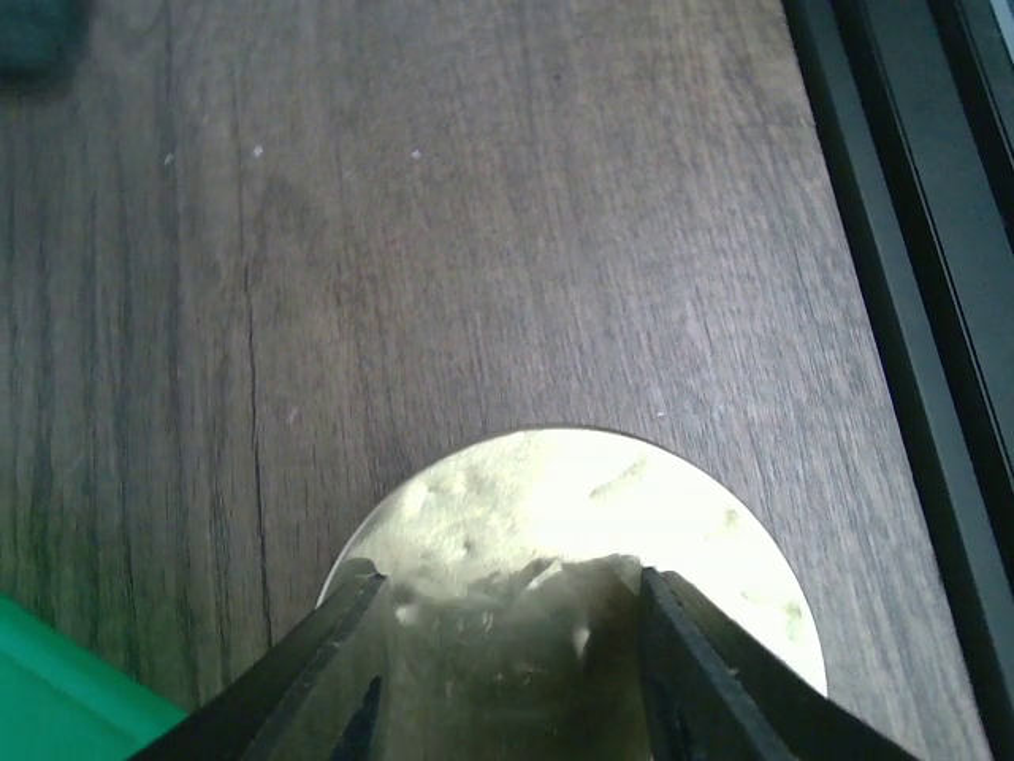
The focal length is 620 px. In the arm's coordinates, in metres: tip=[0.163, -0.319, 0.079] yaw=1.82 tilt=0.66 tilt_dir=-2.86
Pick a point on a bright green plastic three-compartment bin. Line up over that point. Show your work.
Bright green plastic three-compartment bin: pixel (68, 706)
Where the gripper would land: (517, 612)
Error right in the picture ≈ -0.093 m
Error up in the picture ≈ -0.023 m
Picture right, in the arm's axes = (cos(yaw), sin(yaw)) = (cos(1.82), sin(1.82)) = (-0.247, 0.969)
Picture up, in the arm's axes = (-sin(yaw), cos(yaw)) = (-0.969, -0.247)
Move = error right * picture right + error up * picture up = -0.093 * (-0.247, 0.969) + (-0.023) * (-0.969, -0.247) = (0.045, -0.084) m
Goal = tip + move = (0.163, -0.319) + (0.045, -0.084) = (0.208, -0.403) m
Distance to move = sqrt(0.045^2 + (-0.084)^2) = 0.095 m
Already lined up (within 0.02 m)? 0.095 >= 0.02, so no
